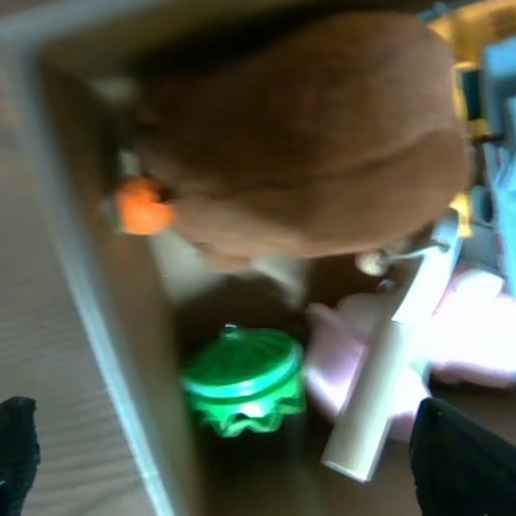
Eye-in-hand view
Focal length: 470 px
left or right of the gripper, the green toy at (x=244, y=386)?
From what I can see, right.
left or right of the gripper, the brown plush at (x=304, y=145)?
From what I can see, right.
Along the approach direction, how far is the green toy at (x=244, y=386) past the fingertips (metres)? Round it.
0.08 metres or so.
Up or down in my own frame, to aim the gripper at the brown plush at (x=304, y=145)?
Move up.
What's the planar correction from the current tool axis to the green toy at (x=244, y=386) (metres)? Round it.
Move the gripper 0.01 metres right and 0.06 metres down.
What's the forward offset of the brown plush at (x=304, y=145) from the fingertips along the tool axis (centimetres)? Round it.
It's 6 centimetres.
